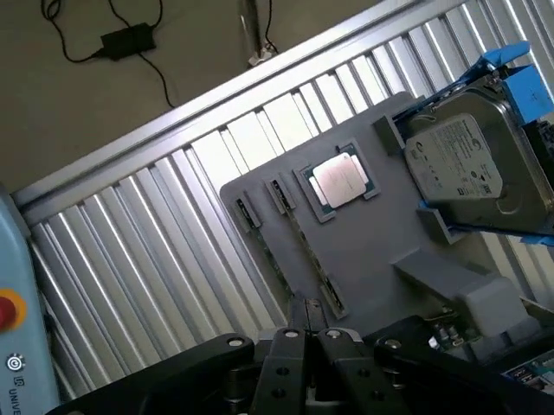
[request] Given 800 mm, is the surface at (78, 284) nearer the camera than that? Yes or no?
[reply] Yes.
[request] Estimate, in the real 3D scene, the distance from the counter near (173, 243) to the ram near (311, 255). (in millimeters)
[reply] 135 mm.
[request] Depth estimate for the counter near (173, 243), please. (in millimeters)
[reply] 335 mm.
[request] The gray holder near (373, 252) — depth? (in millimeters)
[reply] 331 mm.
